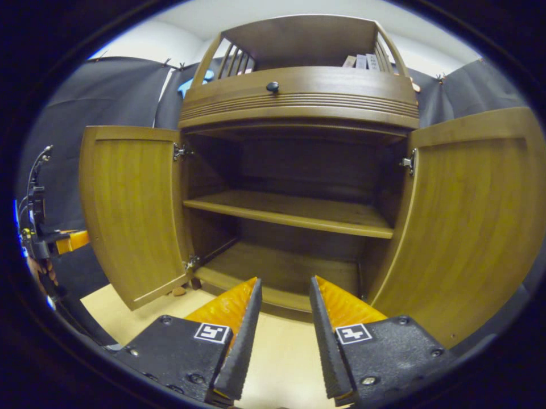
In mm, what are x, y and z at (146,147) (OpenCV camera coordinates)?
(-286, -144, 318)

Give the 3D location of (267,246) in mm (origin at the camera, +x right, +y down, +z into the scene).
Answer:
(-29, 215, 807)

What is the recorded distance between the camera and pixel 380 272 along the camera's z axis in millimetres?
331

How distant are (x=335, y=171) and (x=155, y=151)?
1.769 feet

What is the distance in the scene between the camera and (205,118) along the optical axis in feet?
1.113

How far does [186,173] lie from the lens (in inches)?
17.82

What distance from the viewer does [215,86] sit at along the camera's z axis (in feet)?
1.061

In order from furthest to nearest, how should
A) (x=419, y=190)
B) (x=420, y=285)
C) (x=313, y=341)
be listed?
(x=313, y=341) > (x=419, y=190) > (x=420, y=285)

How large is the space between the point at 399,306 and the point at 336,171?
49.1 cm

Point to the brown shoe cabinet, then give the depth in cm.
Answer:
[299, 93], 27.0 cm

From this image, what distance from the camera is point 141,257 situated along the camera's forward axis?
0.354 meters

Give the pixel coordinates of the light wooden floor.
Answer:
(285, 358)

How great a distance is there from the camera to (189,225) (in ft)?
1.660

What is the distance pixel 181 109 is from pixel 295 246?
2.327ft

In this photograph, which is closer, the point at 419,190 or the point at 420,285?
the point at 420,285

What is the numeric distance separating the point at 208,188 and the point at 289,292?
18.18 inches

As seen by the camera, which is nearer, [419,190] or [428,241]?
[428,241]

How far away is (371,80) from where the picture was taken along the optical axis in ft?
0.724

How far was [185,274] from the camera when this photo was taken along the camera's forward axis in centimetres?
51.0
